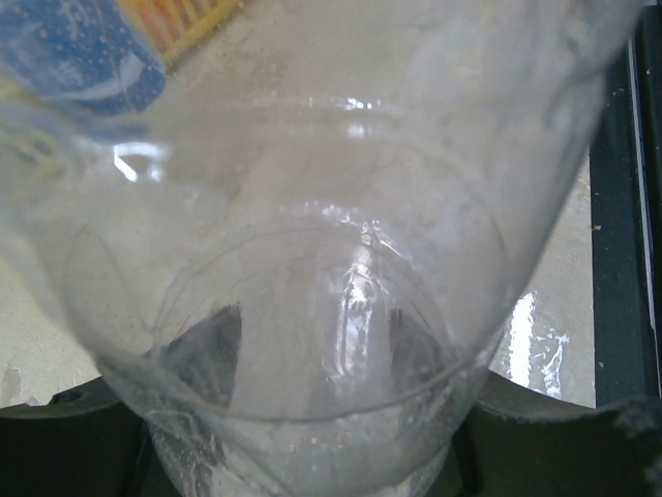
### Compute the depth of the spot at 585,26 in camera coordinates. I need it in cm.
29.6 centimetres

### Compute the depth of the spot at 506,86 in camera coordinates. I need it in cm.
29.4 centimetres

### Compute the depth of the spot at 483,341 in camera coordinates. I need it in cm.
21.7 centimetres

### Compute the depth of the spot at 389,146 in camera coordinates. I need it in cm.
28.7 centimetres

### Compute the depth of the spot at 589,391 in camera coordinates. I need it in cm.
19.6 centimetres

